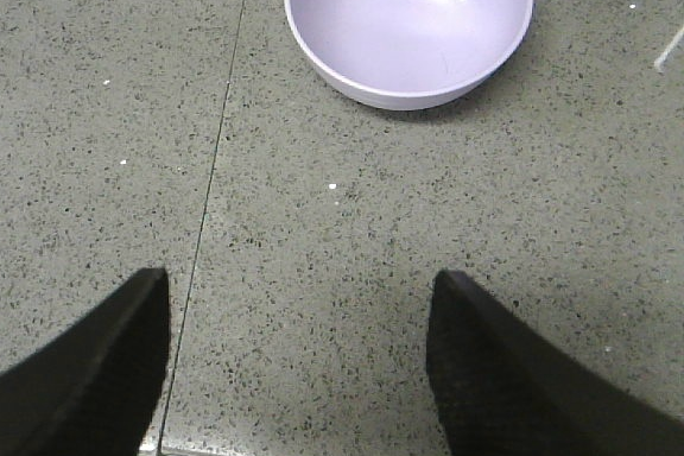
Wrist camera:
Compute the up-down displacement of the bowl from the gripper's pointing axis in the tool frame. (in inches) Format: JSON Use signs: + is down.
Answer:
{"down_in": -1.3}
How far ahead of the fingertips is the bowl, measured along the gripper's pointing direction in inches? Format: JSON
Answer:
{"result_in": 11.3}
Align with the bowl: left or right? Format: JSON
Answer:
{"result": "right"}
